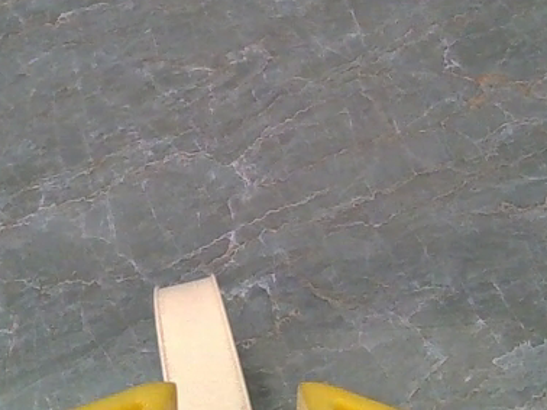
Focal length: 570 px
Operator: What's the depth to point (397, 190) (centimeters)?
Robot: Approx. 30.7cm.
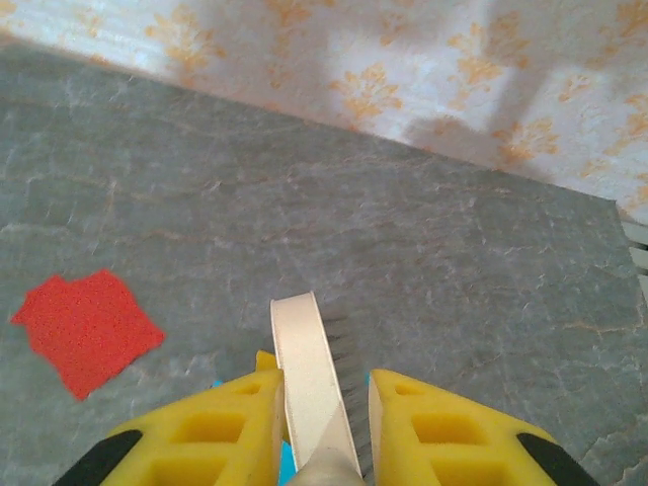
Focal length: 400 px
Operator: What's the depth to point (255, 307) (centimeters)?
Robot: Approx. 24.9cm.
